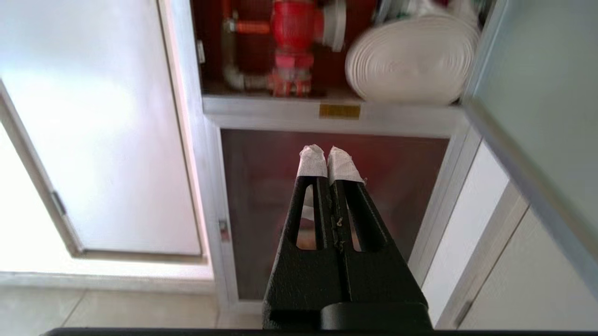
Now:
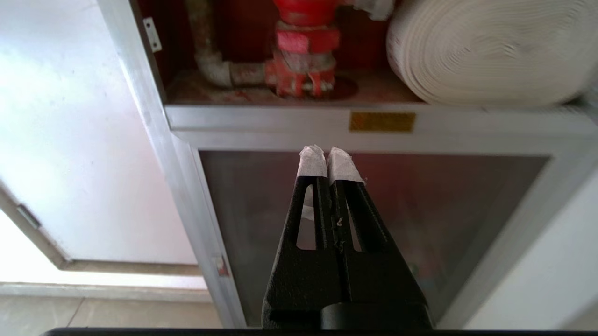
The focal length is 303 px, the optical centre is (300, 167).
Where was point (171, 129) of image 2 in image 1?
[204, 112]
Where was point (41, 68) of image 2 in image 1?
[103, 79]
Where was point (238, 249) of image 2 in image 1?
[238, 215]
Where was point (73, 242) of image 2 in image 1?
[90, 231]
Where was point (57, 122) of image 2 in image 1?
[104, 120]
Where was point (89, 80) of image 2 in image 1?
[137, 89]
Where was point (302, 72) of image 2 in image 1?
[290, 80]
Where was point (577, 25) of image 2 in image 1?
[447, 57]
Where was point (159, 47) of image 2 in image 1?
[203, 61]
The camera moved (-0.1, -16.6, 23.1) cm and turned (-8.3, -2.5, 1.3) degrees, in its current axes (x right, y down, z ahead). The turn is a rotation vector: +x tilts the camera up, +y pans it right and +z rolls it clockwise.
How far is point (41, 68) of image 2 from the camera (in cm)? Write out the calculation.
Match in image 1: (103, 79)
Lens distortion: small
With the camera's turn undone = (103, 79) rotated by (8.3, 2.5, -1.3) degrees = (109, 37)
Parallax in x = 109 - 41 = 68 px
Pixels from centre = 109 - 300 = -191 px
Depth = (focal length · move right - pixels from centre · move ahead) / parallax = (303 · (-0.1) - (-191) · 23.1) / 68 = (-30.3 - (-4412.1)) / 68 = 4381.8 / 68 = 64.4 cm
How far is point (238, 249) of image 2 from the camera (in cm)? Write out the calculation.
Match in image 1: (238, 215)
Lens distortion: small
With the camera's turn undone = (238, 215) rotated by (8.3, 2.5, -1.3) degrees = (253, 172)
Parallax in y = 172 - 249 = -77 px
Pixels from centre = 172 - 167 = 5 px
Depth = (focal length · move down - pixels from centre · move ahead) / parallax = (303 · (-16.6) - 5 · 23.1) / (-77) = (-5029.8 - 115.5) / (-77) = -5145.3 / (-77) = 66.8 cm
